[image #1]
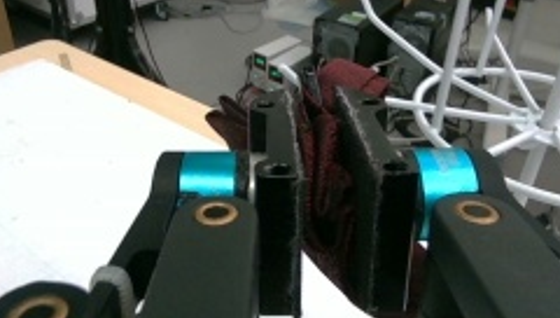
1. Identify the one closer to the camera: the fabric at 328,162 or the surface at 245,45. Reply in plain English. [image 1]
That's the fabric at 328,162.
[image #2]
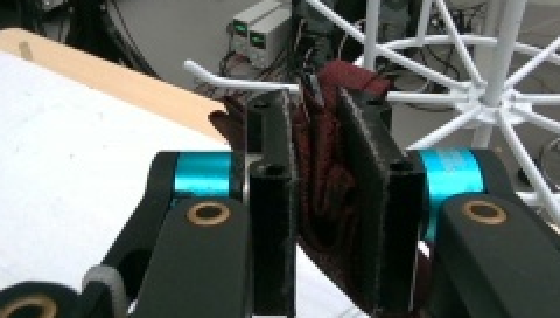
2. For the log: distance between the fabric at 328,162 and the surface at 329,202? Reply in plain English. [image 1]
Around 9 mm, point to point.
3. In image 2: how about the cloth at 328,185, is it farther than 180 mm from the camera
No.
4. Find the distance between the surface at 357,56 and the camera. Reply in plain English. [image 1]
Somewhere near 1650 mm.
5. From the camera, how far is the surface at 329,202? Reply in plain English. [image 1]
I'd estimate 99 mm.
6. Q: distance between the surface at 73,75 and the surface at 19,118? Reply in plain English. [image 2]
It's about 120 mm.
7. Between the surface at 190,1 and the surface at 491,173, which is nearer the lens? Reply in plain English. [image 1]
The surface at 491,173.
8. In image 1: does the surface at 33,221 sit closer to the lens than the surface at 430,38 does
Yes.
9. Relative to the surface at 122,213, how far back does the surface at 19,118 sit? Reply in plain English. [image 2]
Roughly 111 mm.
